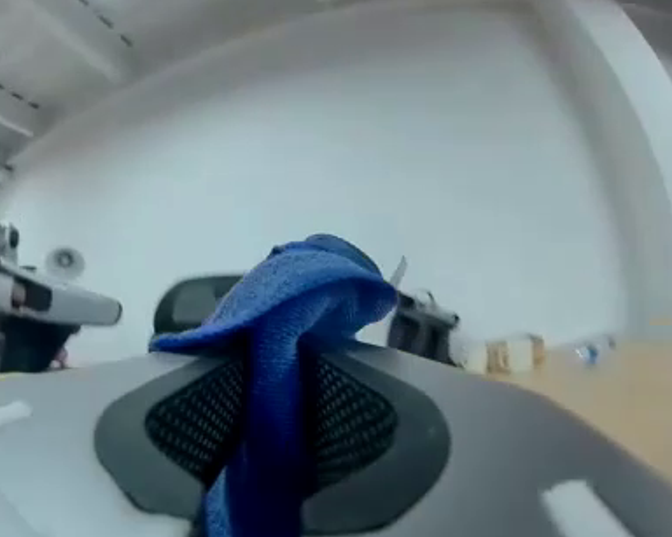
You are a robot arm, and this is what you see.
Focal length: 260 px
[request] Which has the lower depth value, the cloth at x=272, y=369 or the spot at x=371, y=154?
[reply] The cloth at x=272, y=369
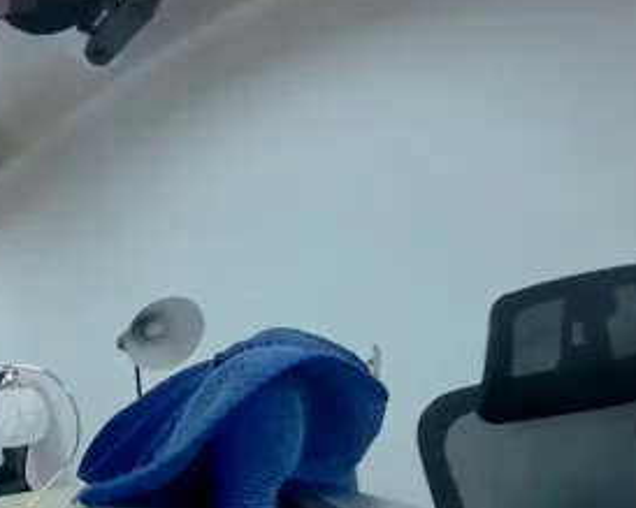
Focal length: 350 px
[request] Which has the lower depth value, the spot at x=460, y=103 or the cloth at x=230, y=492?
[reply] The cloth at x=230, y=492
